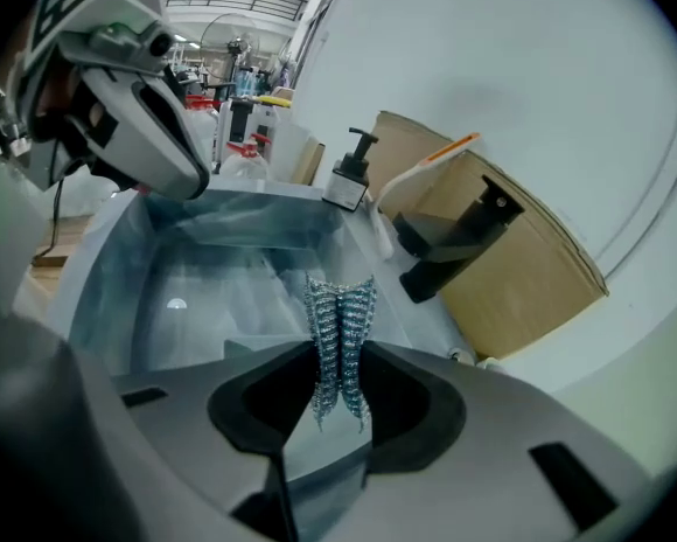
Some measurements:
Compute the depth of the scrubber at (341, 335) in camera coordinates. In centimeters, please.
around 10.4 cm

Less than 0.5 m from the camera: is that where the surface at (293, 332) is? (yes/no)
yes

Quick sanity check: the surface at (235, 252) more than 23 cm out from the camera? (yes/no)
yes

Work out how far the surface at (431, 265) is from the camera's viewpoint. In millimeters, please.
around 207 mm

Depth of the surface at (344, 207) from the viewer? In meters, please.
around 0.313 m

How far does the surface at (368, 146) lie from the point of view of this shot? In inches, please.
around 9.8 in

